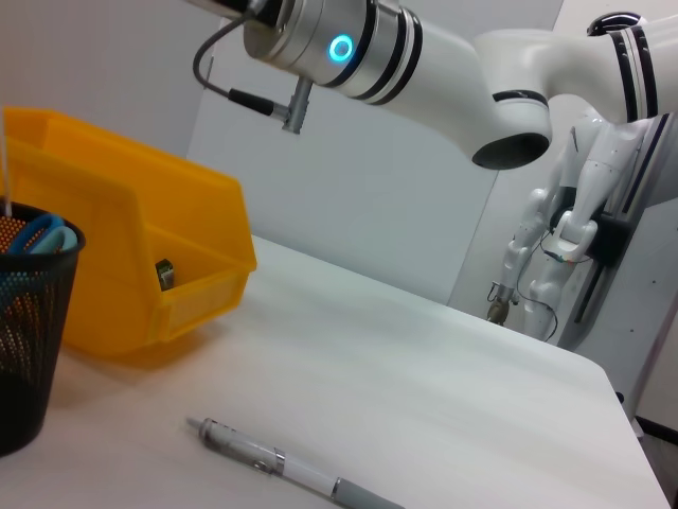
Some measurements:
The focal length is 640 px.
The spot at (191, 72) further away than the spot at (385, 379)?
Yep.
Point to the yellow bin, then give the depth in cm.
(127, 276), 39.4 centimeters
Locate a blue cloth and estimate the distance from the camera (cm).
I can't find the blue cloth in this picture.
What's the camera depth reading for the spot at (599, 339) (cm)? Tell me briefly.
I'd estimate 202.0 centimeters.
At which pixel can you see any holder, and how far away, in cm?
(27, 349), 29.7 centimeters
